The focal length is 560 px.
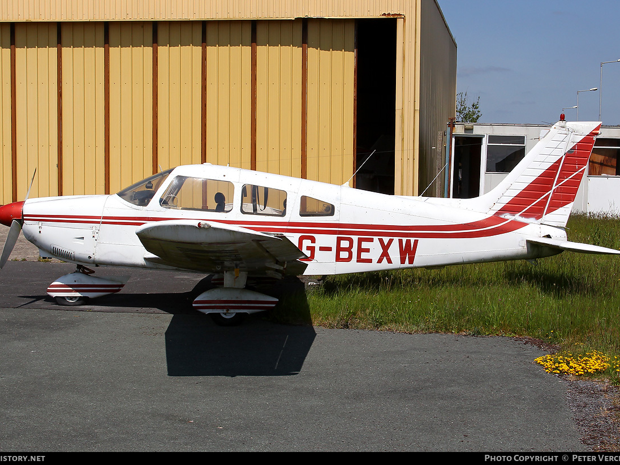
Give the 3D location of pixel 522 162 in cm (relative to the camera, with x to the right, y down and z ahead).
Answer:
(289, -96, 762)

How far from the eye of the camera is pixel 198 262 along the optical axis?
6.40 m

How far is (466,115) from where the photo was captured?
51604 mm

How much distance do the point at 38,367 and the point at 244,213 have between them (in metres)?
2.84

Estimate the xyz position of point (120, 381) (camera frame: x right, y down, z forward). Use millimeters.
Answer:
(-1658, 1306, 4947)

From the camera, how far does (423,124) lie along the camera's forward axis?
14.9 m

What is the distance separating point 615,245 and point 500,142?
7.68m

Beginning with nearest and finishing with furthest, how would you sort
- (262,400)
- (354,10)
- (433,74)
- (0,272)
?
(262,400) → (0,272) → (354,10) → (433,74)

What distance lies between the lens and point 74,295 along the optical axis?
7.47 m

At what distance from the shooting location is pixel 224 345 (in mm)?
6105

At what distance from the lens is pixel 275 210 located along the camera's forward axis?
7066mm

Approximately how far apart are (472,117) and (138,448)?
51.9 meters

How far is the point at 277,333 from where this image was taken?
6.55m

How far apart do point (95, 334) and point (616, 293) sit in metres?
6.65

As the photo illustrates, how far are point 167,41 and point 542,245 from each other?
10.00 metres

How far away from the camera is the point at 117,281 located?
7.60 m

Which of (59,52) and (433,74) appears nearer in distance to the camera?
(59,52)

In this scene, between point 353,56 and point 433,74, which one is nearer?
point 353,56

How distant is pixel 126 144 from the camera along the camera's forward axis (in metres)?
13.7

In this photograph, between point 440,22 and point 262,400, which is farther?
point 440,22

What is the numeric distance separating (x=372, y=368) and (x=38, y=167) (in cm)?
1161

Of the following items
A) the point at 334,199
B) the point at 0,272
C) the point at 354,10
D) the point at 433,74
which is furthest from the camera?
the point at 433,74

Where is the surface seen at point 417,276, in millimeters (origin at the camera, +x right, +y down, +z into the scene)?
(1621, 668, 8456)
